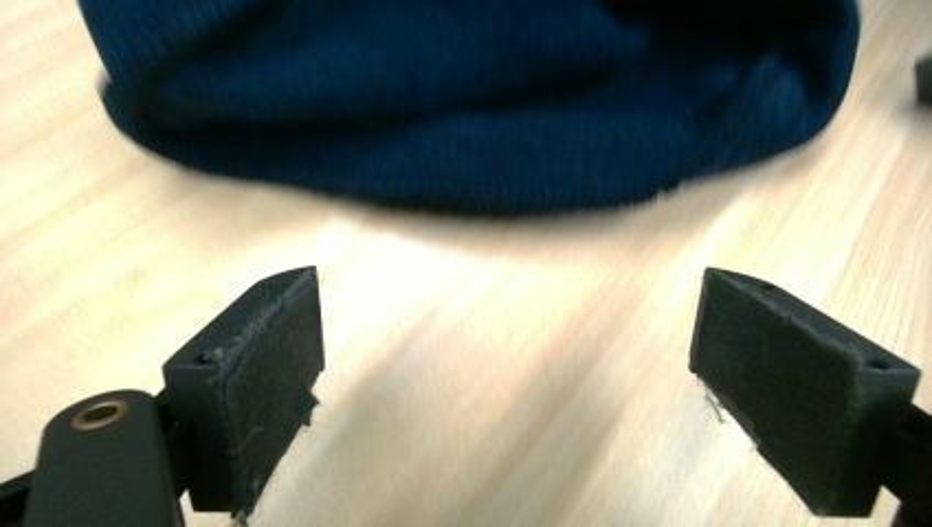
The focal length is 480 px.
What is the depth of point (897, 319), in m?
0.135
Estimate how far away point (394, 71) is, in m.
0.139
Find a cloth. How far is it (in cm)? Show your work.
Pixel: (473, 99)
Opposite edges: (106, 107), (836, 107)
Apparent span = 836 − 106 = 730 px
Real span ≈ 23.6 cm
Distance from the camera = focal length × real span ÷ apparent span = 480 × 23.6 ÷ 730 = 15.5 cm
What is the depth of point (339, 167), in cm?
14.4
